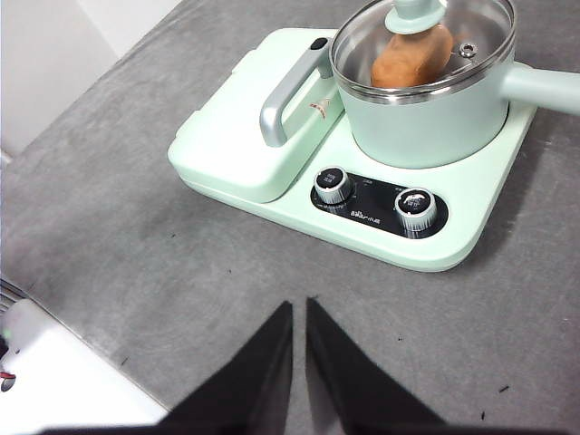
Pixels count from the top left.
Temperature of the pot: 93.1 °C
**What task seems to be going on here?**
The gripper seems to be working around a small cooker, perhaps to cook food or handle the pot, but the exact step isn't clear.

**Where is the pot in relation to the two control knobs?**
The pot is on the cooker, just behind the two knobs.

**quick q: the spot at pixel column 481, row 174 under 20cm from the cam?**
no

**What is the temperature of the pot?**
The pot's temperature is 93.1 °C.

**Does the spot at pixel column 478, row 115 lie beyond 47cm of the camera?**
no

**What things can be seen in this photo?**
There is a pale green cooker with two knobs and a closed section with a grey handle, a pot with a glass lid, an orange-brown item that looks like a potato, a grey surface and dark gripper jaws.

